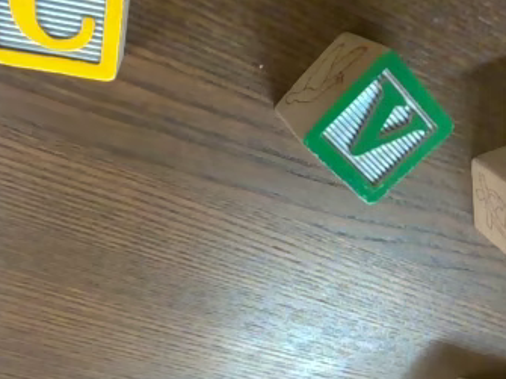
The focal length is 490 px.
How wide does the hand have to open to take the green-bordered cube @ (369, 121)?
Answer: roughly 40 millimetres
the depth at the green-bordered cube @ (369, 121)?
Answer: roughly 122 millimetres
